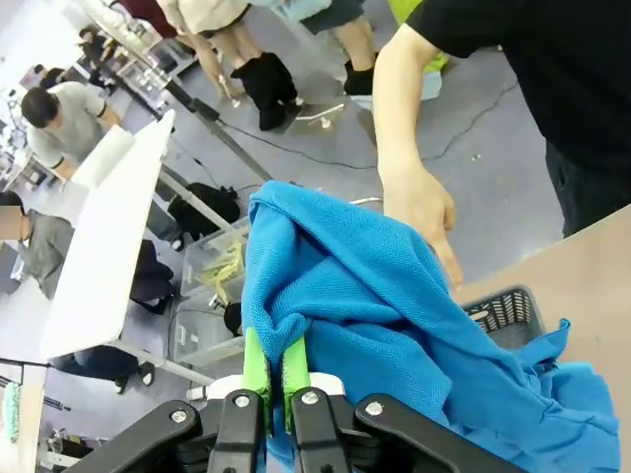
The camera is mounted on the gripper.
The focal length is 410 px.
Point <242, 41> has a depth from the camera of 8.2 feet.
Out of point <76, 400> and point <266, 43>, the one further from the camera is point <266, 43>.
Relative to the camera, point <34, 23> sits at a depth of 14.7 feet.
